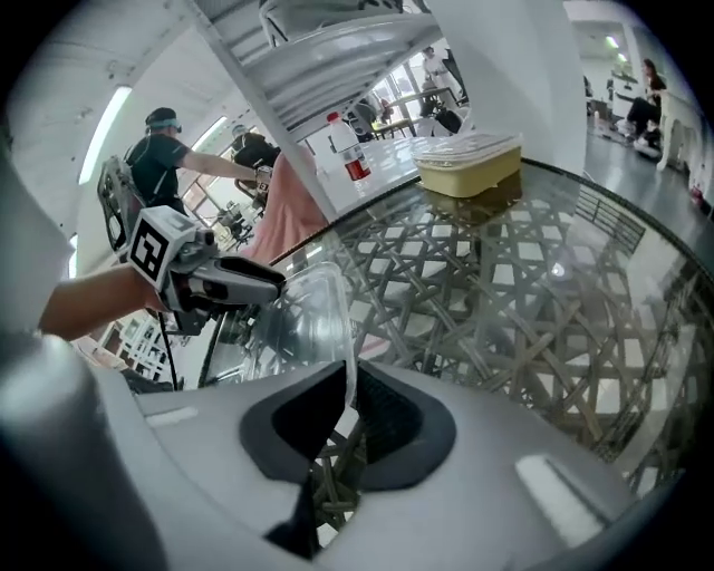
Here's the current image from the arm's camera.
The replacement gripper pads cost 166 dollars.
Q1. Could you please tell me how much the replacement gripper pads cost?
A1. The replacement gripper pads cost 166 dollars.

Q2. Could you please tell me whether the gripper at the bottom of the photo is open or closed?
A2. It looks nearly closed, with its dark fingertips around the edge of a clear plastic item.

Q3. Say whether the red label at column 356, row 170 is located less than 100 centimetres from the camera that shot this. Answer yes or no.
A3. Yes.

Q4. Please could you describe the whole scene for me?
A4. A gripper is working at a glass-topped table with a woven lattice pattern, where a clear plastic container and a yellowish container with a translucent lid can be seen. A second gripper with a black-and-white square marker is on the left, and a bottle with a red cap stands beyond the table. Several people are in the bright indoor space behind.

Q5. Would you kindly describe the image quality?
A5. Bright, with fisheye distortion and dark corners.

